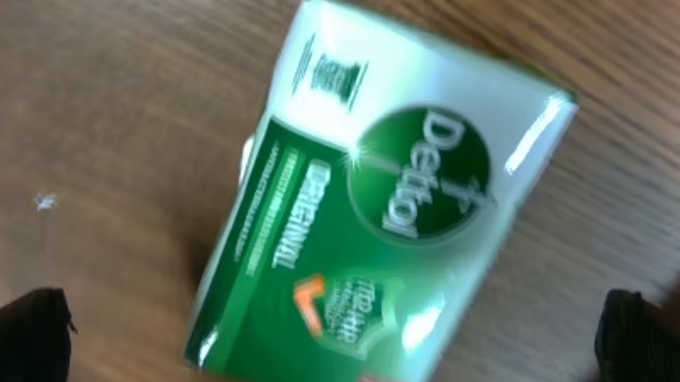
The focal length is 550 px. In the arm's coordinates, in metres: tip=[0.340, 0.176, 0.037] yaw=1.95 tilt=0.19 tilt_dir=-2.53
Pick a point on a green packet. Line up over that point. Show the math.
Green packet: at (409, 131)
Spot straight below the gripper: (336, 257)
Gap right in the image ≈ 0.014 m
Gap up in the image ≈ 0.028 m
Image right, in the arm's axes = (cos(yaw), sin(yaw)) = (cos(1.95), sin(1.95)) = (-0.370, 0.929)
Image up, in the arm's axes = (-sin(yaw), cos(yaw)) = (-0.929, -0.370)
Move = gap right × image right + gap up × image up = 0.014 × (-0.370, 0.929) + 0.028 × (-0.929, -0.370) = (-0.031, 0.003) m
Goal = tip + move = (0.340, 0.176) + (-0.031, 0.003) = (0.309, 0.179) m
Length of the move = √((-0.031)² + 0.003²) = 0.031 m
Already lined up (within 0.02 m)? 0.031 ≥ 0.02, so no
